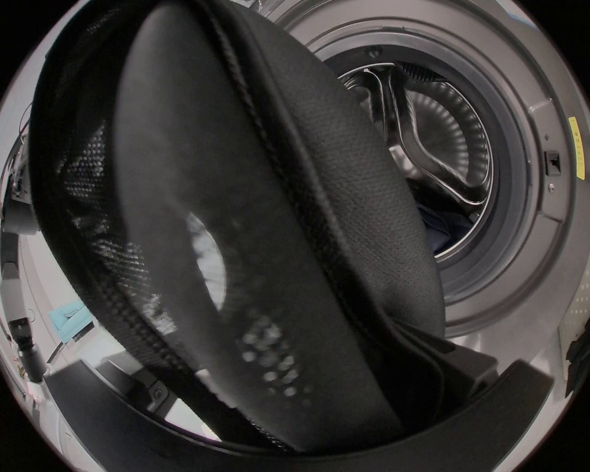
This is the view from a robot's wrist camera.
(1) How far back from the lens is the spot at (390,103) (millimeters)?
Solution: around 274 mm
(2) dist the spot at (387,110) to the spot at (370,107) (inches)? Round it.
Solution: around 2 in
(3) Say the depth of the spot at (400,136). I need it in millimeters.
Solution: around 291 mm
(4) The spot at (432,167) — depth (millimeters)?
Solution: around 282 mm
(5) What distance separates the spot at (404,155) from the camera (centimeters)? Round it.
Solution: around 31 cm
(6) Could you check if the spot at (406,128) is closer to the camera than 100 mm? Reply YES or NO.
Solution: NO
